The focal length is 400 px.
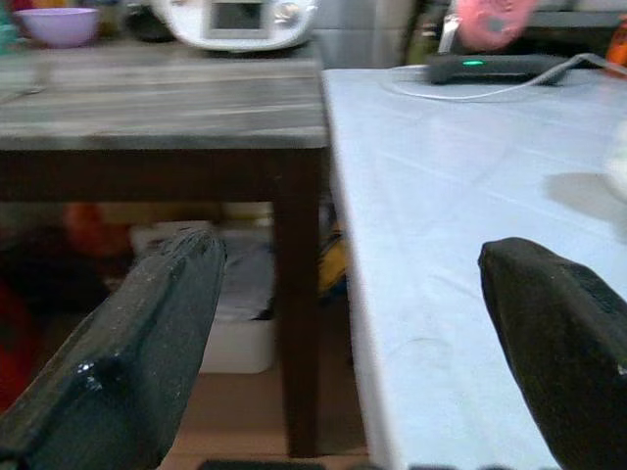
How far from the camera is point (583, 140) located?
1.248 ft

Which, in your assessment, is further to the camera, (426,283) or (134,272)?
(426,283)

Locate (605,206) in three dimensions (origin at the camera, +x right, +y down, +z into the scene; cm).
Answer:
(19.9, -1.6, 27.1)

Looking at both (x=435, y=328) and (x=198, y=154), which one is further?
(x=198, y=154)

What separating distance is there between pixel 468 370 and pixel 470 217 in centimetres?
12.6

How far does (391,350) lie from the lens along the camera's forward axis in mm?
166

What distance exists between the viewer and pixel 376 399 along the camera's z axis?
0.157 m

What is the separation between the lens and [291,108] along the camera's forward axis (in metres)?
0.470

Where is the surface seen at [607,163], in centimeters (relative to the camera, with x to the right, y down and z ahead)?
(24.5, -5.6, 33.2)

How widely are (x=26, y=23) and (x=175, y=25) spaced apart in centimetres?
32.9

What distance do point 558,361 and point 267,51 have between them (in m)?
0.818

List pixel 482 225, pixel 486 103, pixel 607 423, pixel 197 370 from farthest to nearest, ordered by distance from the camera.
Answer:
1. pixel 486 103
2. pixel 482 225
3. pixel 197 370
4. pixel 607 423

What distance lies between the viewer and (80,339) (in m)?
0.061

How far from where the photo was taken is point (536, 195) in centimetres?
28.4

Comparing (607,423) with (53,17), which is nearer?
(607,423)

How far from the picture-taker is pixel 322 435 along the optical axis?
87.3 centimetres

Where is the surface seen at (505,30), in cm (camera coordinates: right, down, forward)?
(29.0, -30.1, 60.3)

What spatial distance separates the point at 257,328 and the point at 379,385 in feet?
2.526

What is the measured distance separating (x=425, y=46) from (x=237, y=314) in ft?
2.204

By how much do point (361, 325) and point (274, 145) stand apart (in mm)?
261

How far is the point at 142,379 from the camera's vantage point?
0.063 m

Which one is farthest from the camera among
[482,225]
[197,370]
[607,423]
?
[482,225]

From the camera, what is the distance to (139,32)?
2.886 feet
